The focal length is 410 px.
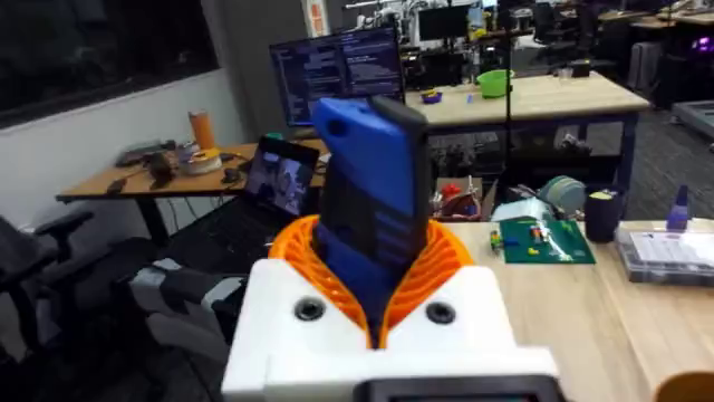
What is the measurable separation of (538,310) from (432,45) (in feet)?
15.62

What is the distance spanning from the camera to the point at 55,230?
1934 millimetres

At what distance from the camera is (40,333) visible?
6.160 feet

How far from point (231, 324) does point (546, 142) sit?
99.14 inches

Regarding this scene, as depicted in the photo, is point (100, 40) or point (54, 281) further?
point (100, 40)

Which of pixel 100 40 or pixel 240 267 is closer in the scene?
pixel 240 267

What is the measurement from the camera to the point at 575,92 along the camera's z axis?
90.37 inches

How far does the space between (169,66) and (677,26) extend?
480.9 cm

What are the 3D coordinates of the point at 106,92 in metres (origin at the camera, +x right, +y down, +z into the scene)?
(-1.554, -0.628, 2.479)

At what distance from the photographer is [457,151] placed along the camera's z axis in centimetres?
309.1

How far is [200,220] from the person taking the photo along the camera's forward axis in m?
1.21

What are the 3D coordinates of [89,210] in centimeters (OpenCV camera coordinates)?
(-153.0, 8.6, 229.2)

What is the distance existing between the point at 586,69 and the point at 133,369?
10.224 feet

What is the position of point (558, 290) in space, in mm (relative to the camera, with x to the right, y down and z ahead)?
(348, 170, 723)

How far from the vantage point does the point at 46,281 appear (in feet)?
4.87

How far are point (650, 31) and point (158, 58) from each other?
514.2cm

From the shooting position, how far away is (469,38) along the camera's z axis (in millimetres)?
4878

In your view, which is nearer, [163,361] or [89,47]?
[163,361]

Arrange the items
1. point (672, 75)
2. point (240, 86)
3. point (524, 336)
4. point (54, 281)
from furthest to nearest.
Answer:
point (672, 75), point (240, 86), point (54, 281), point (524, 336)

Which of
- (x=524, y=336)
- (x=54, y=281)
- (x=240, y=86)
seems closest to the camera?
(x=524, y=336)

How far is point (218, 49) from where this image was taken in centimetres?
340.0

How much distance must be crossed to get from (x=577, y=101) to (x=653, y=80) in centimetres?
330.2

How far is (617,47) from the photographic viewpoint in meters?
4.94
